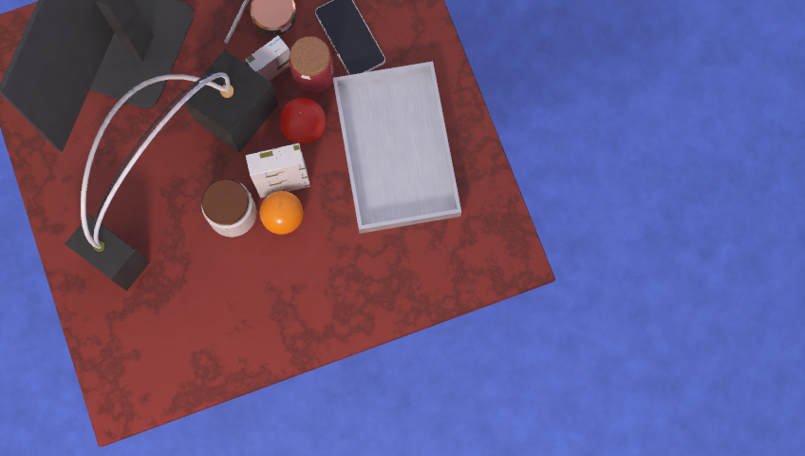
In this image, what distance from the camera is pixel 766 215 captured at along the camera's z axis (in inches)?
113.19

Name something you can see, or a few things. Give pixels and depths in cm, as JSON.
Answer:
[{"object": "jar", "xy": [229, 207], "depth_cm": 207.4}]

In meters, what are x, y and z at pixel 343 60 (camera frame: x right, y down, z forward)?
(-0.111, -0.314, 2.226)

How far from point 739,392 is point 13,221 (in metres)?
1.779

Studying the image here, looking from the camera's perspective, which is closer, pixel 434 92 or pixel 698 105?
pixel 434 92

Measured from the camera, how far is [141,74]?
7.273 feet

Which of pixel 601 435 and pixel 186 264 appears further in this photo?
pixel 601 435

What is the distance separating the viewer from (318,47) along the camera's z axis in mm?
2127

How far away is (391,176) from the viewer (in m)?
2.184

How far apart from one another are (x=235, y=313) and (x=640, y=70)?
1327mm

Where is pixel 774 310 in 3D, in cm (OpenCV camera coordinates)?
(88.6, 19.6, 282.6)

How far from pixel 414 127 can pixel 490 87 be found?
0.779 m

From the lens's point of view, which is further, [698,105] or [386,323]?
[698,105]

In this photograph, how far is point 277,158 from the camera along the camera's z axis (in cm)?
202.5

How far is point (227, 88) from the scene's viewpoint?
2069 mm

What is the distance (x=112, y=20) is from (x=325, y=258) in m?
0.558

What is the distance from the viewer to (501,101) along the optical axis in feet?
9.625

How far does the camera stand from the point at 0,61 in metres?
2.232
